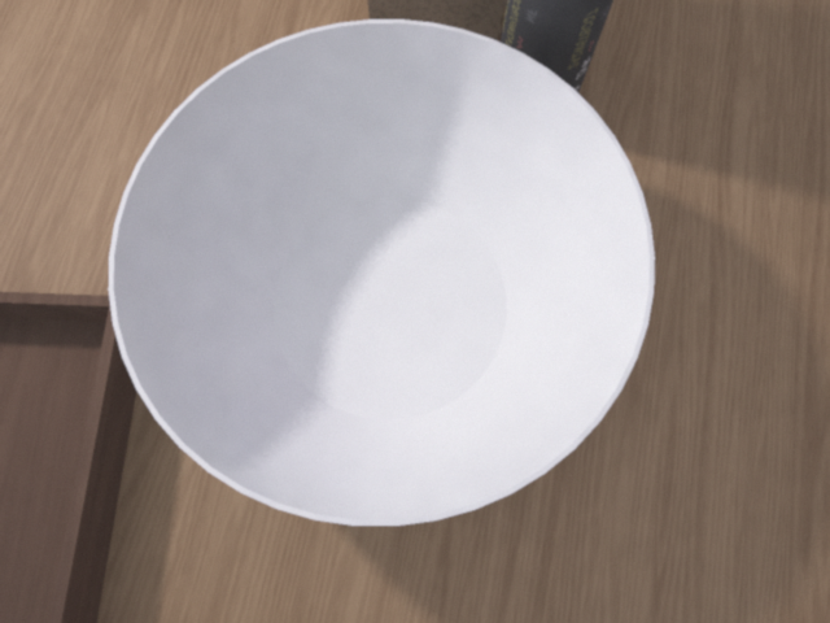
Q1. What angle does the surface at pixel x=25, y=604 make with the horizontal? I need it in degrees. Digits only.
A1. 0

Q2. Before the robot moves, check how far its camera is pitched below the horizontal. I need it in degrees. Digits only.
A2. 72

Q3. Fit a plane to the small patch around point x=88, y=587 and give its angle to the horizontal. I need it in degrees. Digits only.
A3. 90

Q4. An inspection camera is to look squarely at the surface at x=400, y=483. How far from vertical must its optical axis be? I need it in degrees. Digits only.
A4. 53

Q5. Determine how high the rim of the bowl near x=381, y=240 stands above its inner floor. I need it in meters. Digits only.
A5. 0.086

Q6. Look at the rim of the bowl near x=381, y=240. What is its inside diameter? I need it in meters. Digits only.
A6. 0.232

